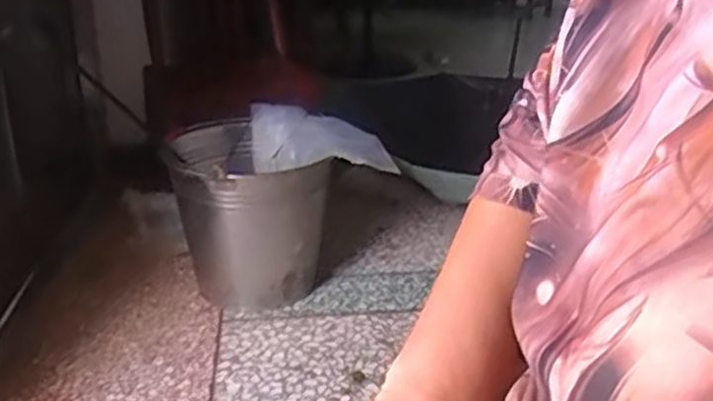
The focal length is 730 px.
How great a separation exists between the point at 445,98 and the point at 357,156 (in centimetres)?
90.2

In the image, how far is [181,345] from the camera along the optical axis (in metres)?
1.266

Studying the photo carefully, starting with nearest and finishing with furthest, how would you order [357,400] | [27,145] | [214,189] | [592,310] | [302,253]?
1. [592,310]
2. [357,400]
3. [214,189]
4. [302,253]
5. [27,145]

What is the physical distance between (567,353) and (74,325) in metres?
1.251

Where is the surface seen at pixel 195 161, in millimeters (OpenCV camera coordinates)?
(-319, -78, 1448)

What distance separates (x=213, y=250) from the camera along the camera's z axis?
4.374 ft

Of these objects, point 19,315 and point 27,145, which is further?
point 27,145

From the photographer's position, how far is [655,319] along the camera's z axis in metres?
0.219

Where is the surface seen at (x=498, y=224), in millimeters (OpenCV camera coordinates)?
(80, 13, 410)

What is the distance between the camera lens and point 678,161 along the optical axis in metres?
0.232

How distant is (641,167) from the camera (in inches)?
9.83

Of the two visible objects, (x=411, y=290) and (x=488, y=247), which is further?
(x=411, y=290)

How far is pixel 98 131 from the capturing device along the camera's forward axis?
1.941 metres

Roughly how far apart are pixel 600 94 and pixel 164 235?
1393 mm

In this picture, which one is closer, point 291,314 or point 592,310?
point 592,310

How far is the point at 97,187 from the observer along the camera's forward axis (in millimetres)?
1951

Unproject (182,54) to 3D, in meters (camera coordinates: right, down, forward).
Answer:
(-0.421, -0.353, 1.771)

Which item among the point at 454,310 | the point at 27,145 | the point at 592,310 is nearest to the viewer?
the point at 592,310

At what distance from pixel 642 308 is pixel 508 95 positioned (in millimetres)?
2029

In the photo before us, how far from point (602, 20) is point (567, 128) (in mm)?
42

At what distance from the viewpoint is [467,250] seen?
0.414 meters

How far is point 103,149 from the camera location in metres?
1.958

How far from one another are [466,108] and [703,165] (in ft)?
6.475
